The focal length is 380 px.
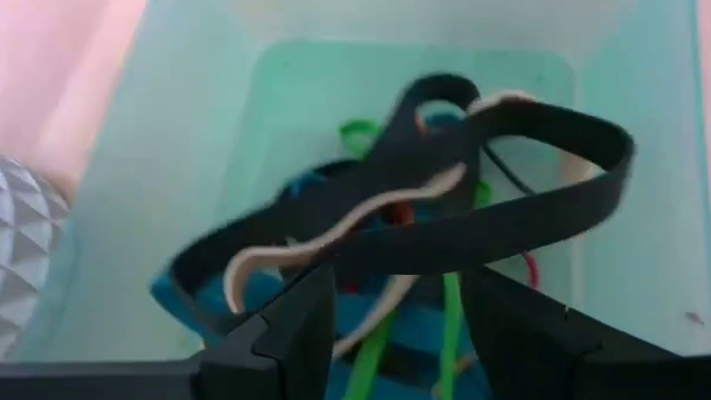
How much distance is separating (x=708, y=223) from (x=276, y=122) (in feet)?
0.644

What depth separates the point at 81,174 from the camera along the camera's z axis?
0.202 metres

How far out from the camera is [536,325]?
67 millimetres

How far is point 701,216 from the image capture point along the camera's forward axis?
0.502ft

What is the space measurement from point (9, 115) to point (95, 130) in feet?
0.192

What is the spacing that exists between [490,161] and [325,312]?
11.7cm

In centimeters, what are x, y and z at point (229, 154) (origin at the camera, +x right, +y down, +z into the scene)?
(-6.3, -2.3, 19.3)

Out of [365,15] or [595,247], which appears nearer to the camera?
[595,247]

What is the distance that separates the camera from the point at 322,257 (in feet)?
0.408

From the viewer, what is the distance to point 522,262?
157mm

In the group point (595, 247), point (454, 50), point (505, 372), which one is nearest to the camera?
point (505, 372)

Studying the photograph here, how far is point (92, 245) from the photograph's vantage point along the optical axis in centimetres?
18.8

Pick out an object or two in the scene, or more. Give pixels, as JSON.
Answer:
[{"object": "tan band", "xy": [333, 233]}, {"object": "wide black band", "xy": [453, 194]}]

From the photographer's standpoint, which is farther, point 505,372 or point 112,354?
point 112,354

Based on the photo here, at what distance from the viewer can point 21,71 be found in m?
0.231

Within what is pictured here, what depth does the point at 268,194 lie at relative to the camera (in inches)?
7.18

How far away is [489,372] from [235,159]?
0.497 ft

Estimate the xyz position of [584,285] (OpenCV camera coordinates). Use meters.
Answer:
(0.093, 0.035, 0.151)
